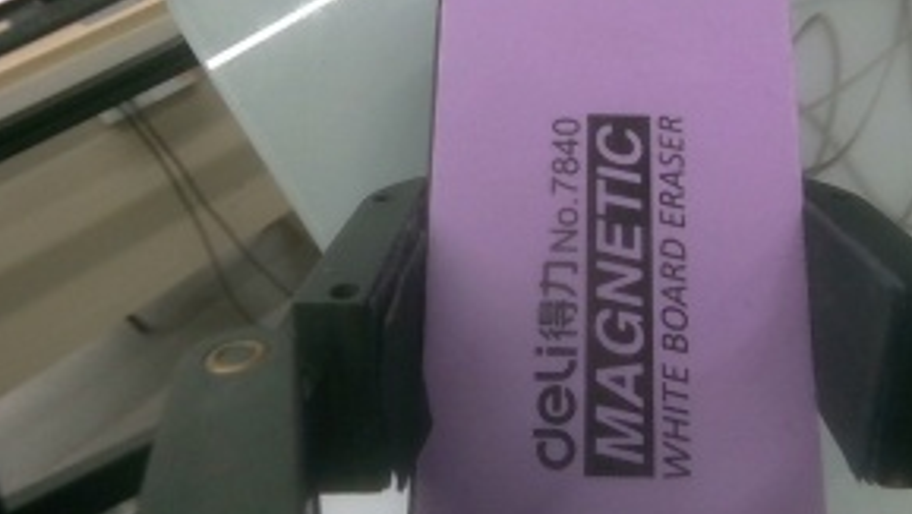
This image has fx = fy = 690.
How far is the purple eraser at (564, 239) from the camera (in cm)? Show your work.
Real size ≈ 4.6 cm
Endpoints: (430, 239), (799, 239)
Size in pixels = 799 - 430 = 369 px
Depth = focal length · real size / size in pixels = 690 · 4.6 / 369 = 8.6 cm
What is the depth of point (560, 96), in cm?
8.5
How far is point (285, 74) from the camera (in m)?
0.113
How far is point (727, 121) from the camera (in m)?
0.085
